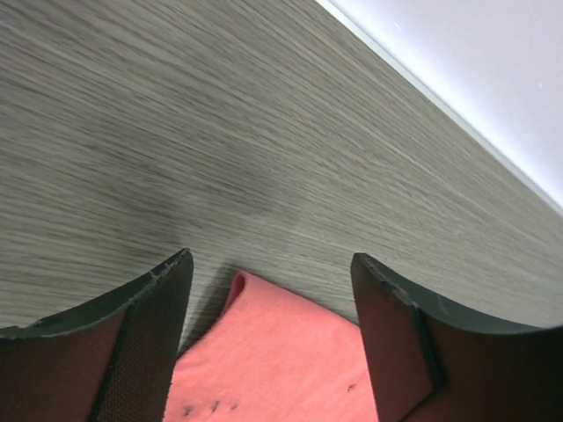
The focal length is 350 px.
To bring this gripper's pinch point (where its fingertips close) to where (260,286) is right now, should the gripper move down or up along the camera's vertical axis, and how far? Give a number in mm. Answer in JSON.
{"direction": "down", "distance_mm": 20}

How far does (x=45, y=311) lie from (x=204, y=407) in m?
0.093

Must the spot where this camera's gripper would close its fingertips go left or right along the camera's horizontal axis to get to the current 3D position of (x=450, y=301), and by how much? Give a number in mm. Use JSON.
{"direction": "right", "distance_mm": 47}

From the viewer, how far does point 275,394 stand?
7.96 inches

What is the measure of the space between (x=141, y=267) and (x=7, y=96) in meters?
0.079

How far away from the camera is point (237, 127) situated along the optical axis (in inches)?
6.36

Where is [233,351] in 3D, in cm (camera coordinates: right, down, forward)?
(-2.5, 7.2, 18.0)

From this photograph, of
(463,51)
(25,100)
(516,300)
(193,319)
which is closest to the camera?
(25,100)

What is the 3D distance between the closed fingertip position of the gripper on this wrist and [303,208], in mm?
48

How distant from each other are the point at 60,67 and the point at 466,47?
19.9 cm

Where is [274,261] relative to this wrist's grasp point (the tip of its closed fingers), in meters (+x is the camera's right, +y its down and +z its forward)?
(-0.001, 0.008, 0.036)

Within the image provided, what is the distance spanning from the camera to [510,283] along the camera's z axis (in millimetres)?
335

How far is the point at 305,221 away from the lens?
191 millimetres

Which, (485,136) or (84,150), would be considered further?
(485,136)

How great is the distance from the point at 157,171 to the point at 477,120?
0.764 ft

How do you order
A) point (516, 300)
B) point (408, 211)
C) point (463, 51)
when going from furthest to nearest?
point (516, 300)
point (408, 211)
point (463, 51)

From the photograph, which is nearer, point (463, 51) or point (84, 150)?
point (84, 150)

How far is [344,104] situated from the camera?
0.630 ft

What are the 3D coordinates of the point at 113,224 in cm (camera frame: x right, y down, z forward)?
(-6.9, 0.5, 14.1)

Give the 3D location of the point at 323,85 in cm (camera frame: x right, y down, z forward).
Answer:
(2.2, -6.7, 18.3)

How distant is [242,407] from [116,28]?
194mm

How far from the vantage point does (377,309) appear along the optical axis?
4.12 inches

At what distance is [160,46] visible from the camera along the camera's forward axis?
0.140 metres

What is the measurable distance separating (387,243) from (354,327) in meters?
0.059

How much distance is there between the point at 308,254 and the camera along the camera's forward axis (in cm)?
19.7

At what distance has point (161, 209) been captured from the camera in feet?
0.493
